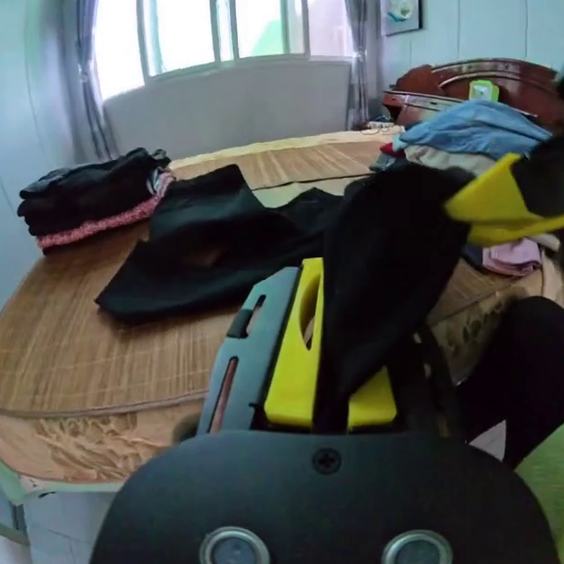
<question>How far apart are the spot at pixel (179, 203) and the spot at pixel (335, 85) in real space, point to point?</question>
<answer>They're about 3.68 m apart.</answer>
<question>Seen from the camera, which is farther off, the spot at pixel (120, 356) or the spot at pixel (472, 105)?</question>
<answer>It's the spot at pixel (472, 105).</answer>
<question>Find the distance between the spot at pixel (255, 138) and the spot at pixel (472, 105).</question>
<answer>About 3.19 m.</answer>
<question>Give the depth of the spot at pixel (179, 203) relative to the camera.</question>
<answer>The spot at pixel (179, 203) sits about 1.03 m away.</answer>
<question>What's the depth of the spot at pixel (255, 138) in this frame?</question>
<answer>Maybe 3.43 m.</answer>
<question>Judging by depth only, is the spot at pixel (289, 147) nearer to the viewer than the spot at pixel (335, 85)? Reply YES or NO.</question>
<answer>YES</answer>
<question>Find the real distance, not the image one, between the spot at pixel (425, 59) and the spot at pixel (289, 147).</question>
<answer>About 2.41 m apart.</answer>
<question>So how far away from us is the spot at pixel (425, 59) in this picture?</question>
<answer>The spot at pixel (425, 59) sits about 2.12 m away.</answer>
